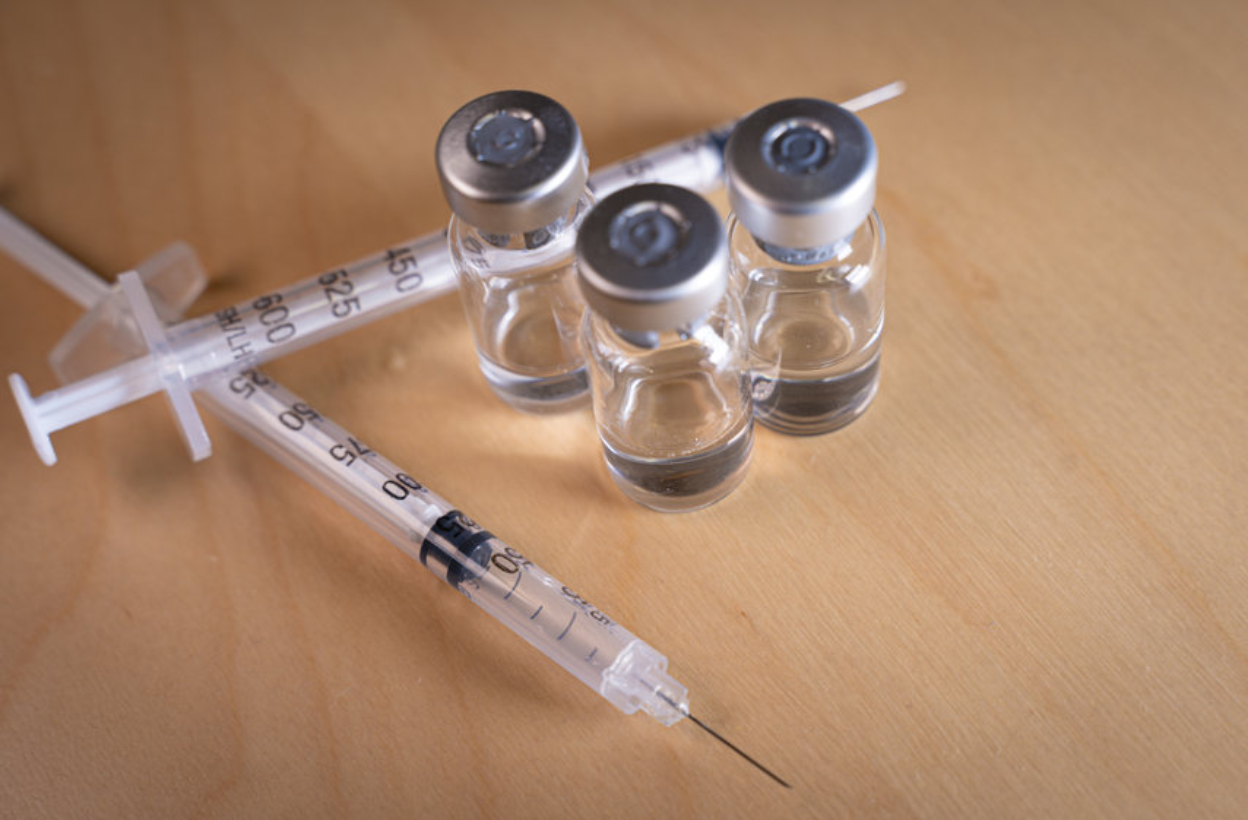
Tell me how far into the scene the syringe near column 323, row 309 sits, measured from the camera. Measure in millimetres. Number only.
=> 178
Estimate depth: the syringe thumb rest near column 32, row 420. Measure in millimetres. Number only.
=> 169
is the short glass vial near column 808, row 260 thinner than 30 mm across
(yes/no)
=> yes
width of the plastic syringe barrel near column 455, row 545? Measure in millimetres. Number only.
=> 6
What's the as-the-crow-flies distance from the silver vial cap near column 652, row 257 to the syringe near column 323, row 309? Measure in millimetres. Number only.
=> 50
